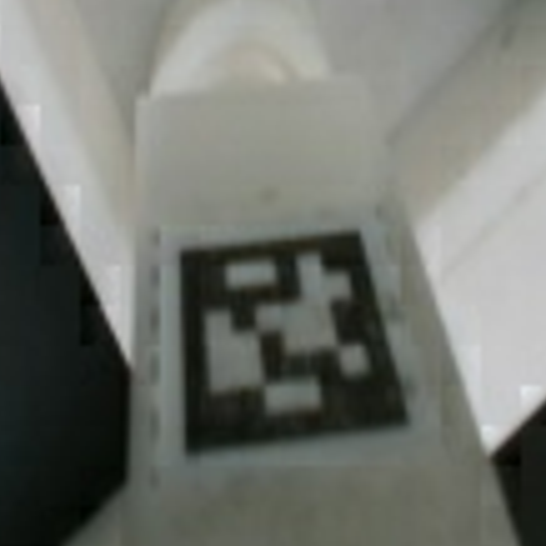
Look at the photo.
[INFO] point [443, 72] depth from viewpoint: 148 mm
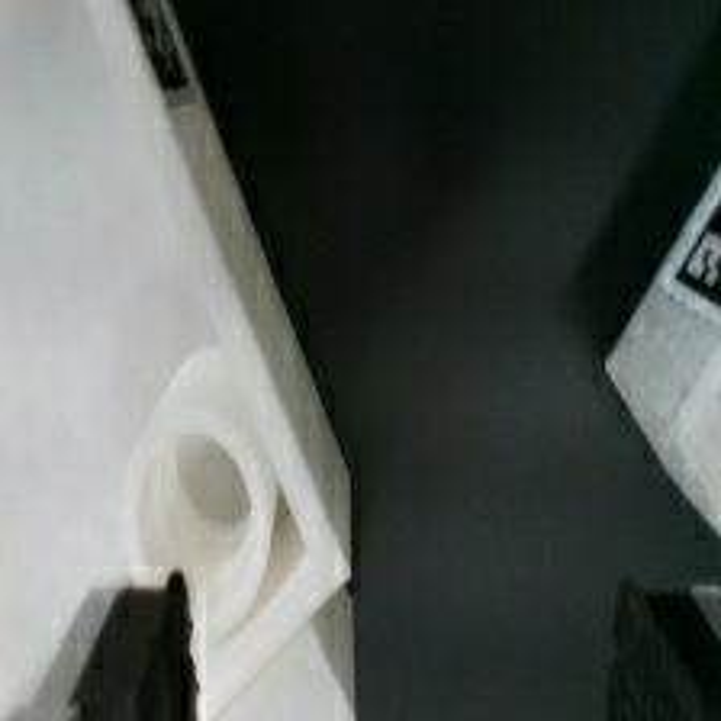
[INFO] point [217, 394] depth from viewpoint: 118 mm
